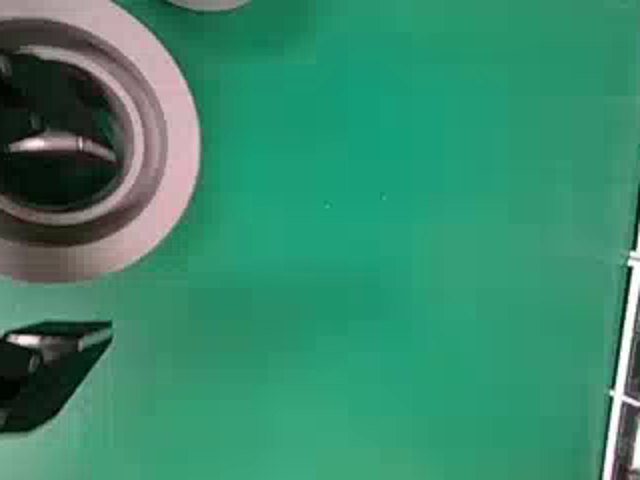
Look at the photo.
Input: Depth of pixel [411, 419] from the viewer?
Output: Estimated at 13.3in.
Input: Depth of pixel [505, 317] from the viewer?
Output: Estimated at 15.0in.
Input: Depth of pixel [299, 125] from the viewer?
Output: Estimated at 9.4in.
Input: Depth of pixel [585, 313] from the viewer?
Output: Estimated at 17.8in.
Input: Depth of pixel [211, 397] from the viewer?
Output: Estimated at 9.5in.
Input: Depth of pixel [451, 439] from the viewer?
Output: Estimated at 14.6in.
